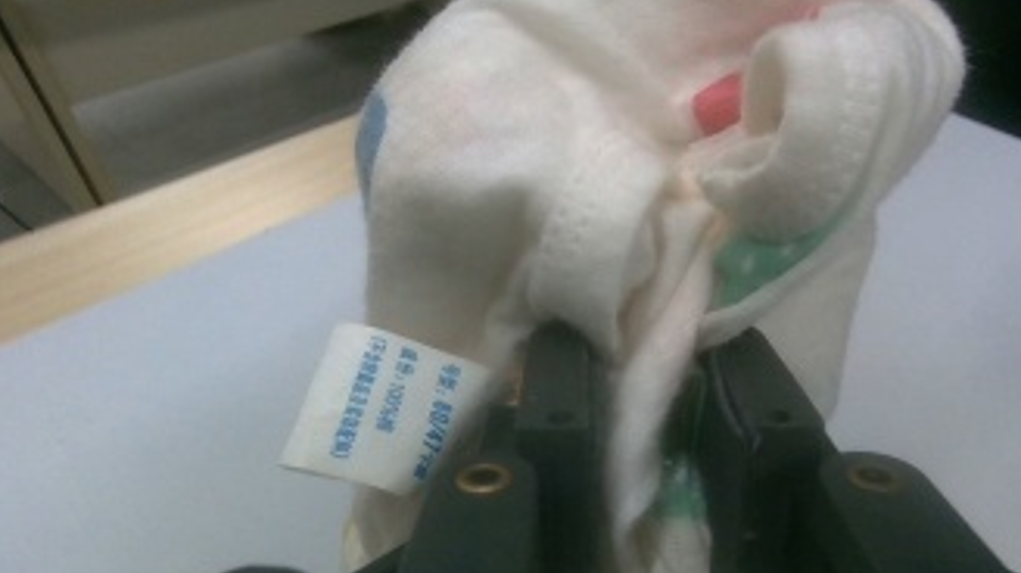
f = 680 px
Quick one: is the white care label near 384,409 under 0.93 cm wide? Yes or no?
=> no
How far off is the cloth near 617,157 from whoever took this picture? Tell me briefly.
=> 9 cm.
